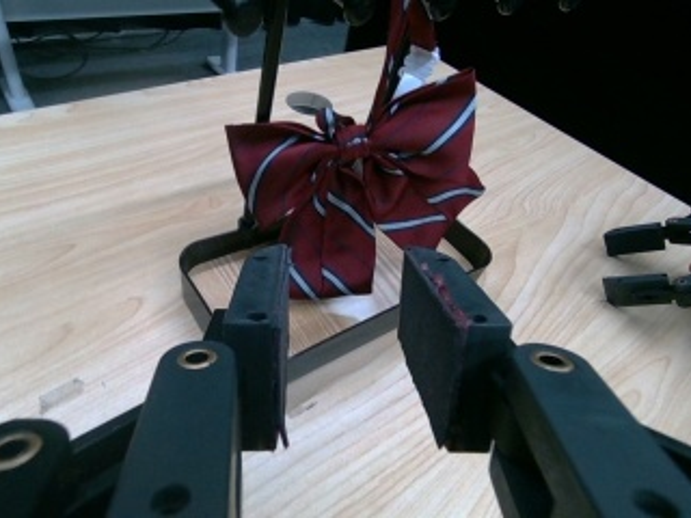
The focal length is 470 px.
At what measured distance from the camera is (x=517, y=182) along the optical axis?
47.1 cm

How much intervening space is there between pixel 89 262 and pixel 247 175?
0.128 meters

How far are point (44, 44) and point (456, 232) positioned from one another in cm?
201.5

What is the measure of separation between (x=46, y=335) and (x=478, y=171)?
390mm

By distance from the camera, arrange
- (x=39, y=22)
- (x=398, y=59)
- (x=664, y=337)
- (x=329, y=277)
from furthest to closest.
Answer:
1. (x=39, y=22)
2. (x=664, y=337)
3. (x=329, y=277)
4. (x=398, y=59)

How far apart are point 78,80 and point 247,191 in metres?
1.719

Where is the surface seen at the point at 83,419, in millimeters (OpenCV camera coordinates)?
(-132, 81, 223)

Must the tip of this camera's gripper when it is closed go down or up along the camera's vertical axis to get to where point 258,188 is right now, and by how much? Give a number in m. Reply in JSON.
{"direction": "up", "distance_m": 0.045}

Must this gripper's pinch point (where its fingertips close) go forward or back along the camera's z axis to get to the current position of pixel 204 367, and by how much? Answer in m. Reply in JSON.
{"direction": "back", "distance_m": 0.048}

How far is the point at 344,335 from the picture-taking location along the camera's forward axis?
10.33 inches

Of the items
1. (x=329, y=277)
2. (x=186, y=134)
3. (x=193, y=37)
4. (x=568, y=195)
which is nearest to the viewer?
(x=329, y=277)

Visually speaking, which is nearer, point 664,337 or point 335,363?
point 335,363

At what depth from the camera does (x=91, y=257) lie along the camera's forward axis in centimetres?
29.1

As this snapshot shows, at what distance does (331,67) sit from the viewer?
1.832 ft

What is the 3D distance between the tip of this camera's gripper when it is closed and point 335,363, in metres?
0.177

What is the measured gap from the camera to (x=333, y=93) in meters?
0.518

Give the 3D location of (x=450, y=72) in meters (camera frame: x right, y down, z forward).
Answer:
(0.134, -0.243, 0.624)

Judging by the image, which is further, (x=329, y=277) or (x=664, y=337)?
(x=664, y=337)

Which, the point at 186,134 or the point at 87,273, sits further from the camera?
the point at 186,134

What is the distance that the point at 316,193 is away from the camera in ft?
0.836

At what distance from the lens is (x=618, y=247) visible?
410mm

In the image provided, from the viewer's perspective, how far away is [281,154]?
0.792 feet

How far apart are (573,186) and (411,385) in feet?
1.026

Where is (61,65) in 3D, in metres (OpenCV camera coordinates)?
(-1.046, -0.714, 1.626)

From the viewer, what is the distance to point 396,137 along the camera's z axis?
0.238m

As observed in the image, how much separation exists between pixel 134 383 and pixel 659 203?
0.517 metres

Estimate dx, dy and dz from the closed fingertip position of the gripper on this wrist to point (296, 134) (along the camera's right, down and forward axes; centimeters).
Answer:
(-2.4, -7.2, 12.8)
